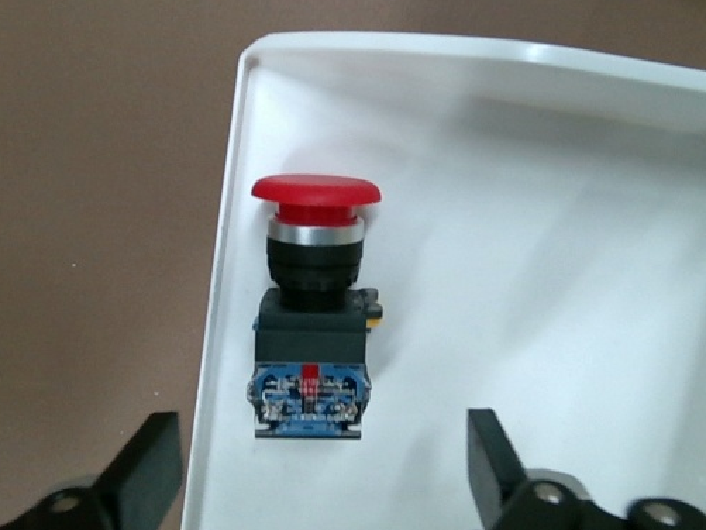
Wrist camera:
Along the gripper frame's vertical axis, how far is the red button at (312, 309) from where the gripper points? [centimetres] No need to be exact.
up: 3 centimetres
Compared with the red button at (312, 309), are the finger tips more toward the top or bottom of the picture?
bottom
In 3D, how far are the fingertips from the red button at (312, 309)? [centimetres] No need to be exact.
3 centimetres
